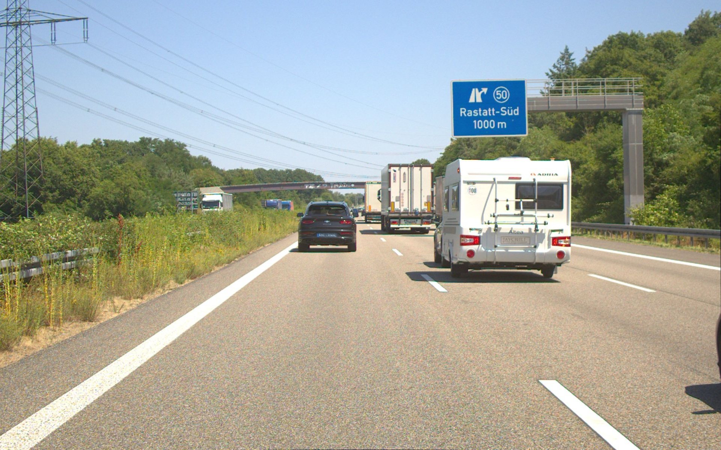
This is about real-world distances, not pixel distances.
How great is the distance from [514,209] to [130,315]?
9.33 meters

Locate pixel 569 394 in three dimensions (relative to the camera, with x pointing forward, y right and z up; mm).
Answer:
(10389, 1706, -1397)

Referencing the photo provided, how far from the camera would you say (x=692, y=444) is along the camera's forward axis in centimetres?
826

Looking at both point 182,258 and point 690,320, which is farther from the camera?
point 182,258

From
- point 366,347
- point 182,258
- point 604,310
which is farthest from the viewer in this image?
point 182,258

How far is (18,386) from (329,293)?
11.5 metres

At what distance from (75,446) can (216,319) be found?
9.00m

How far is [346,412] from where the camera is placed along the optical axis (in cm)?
944

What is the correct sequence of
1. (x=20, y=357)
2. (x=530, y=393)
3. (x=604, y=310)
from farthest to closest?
1. (x=604, y=310)
2. (x=20, y=357)
3. (x=530, y=393)

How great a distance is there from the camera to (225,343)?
14.2 metres

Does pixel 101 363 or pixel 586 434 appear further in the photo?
pixel 101 363

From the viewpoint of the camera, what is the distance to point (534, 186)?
2462 centimetres

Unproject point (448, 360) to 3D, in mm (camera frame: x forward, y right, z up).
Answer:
(12600, 890, -1365)

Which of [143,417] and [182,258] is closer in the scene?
[143,417]

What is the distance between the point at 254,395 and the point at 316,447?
227cm

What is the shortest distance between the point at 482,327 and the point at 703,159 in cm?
5382

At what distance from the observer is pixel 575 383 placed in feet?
36.3

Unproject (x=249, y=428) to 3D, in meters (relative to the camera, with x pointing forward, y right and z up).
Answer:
(8.72, -0.74, -1.41)

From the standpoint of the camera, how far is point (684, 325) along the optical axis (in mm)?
16484

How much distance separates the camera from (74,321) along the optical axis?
52.2ft

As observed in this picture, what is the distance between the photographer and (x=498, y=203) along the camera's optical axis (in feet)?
80.7

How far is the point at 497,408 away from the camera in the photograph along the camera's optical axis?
9773 mm

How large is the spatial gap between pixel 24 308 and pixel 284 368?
4.40 metres
